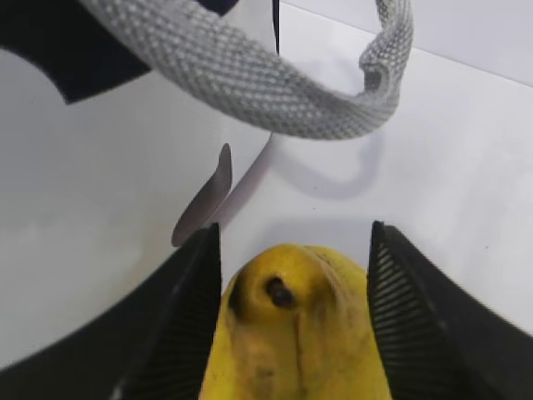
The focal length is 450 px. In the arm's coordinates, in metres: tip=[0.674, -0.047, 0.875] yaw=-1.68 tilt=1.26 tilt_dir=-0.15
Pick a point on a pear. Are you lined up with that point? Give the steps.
Pear: at (297, 325)
Where the gripper would land if lowered vertically: (292, 265)
Error right in the image ≈ 0.002 m
Error up in the image ≈ -0.013 m
Image right, in the arm's axes = (cos(yaw), sin(yaw)) = (cos(-1.68), sin(-1.68)) = (-0.109, -0.994)
Image up, in the arm's axes = (-sin(yaw), cos(yaw)) = (0.994, -0.109)
Move = error right × image right + error up × image up = 0.002 × (-0.109, -0.994) + (-0.013) × (0.994, -0.109) = (-0.013, -0.001) m
Goal = tip + move = (0.674, -0.047) + (-0.013, -0.001) = (0.661, -0.048) m
Distance to move = √((-0.013)² + (-0.001)²) = 0.013 m
Lined up (within 0.02 m)? 0.013 < 0.02, so yes
